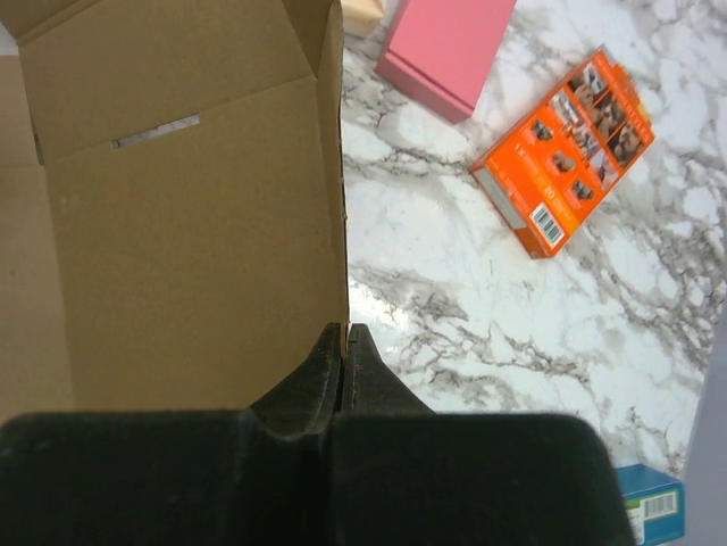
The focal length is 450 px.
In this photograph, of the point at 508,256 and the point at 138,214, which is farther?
the point at 508,256

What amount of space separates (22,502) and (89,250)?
241mm

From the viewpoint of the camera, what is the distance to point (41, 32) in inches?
9.18

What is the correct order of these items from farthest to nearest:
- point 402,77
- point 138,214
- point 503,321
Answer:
point 503,321, point 402,77, point 138,214

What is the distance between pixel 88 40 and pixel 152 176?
77 millimetres

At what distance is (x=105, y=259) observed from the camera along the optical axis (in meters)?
0.23

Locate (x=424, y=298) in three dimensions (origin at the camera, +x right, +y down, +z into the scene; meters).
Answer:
(0.045, 0.018, 0.349)

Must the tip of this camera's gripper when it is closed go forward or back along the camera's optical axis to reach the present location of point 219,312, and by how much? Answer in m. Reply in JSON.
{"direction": "forward", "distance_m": 0.048}

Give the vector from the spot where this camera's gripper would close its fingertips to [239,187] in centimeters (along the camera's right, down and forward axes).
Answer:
(-4.7, -5.6, 3.7)

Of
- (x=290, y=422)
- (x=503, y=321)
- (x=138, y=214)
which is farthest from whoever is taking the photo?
(x=503, y=321)

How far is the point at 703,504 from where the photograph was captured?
452 millimetres

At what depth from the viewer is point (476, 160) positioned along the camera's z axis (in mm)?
369

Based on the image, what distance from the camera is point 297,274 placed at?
176 mm

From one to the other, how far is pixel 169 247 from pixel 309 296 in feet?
0.26

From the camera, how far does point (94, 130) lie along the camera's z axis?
223 millimetres

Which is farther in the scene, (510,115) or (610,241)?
(610,241)

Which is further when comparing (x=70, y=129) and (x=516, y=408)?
(x=516, y=408)

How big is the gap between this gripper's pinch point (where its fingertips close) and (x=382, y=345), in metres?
0.19

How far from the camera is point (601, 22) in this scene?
17.00 inches

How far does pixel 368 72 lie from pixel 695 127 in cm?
37.8

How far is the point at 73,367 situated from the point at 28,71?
0.540 feet

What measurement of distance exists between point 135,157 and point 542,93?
1.137 ft

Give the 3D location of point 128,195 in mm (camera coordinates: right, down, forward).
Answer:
(-116, -39, 217)

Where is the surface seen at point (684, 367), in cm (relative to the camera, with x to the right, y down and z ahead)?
(32.6, 9.5, 45.2)

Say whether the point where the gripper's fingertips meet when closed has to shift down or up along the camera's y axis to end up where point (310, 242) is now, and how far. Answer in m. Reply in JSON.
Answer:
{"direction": "up", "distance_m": 0.032}

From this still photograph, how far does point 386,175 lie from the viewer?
342 millimetres

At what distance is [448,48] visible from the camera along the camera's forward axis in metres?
0.34
